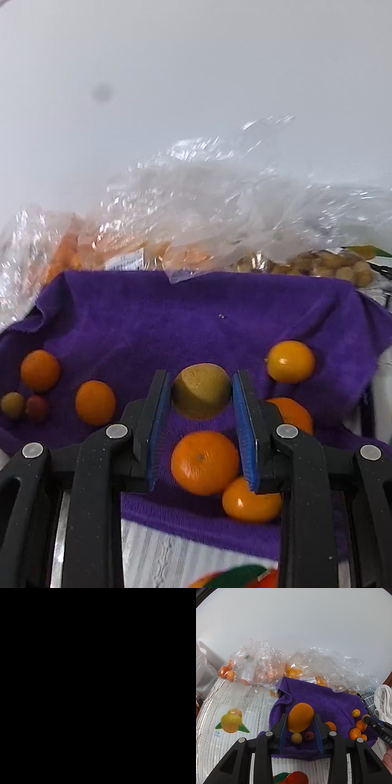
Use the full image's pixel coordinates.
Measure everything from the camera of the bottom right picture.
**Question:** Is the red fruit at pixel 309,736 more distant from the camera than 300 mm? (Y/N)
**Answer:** N

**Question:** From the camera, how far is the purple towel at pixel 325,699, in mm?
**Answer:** The depth is 304 mm.

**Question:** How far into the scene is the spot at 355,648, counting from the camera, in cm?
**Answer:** 32.0 cm, roughly.

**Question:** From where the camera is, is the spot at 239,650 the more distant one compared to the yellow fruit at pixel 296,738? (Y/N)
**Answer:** Y

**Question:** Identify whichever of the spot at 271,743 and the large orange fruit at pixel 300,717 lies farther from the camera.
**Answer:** The large orange fruit at pixel 300,717.

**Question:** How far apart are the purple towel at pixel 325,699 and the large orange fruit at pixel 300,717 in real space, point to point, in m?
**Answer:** The distance is about 0.223 m.

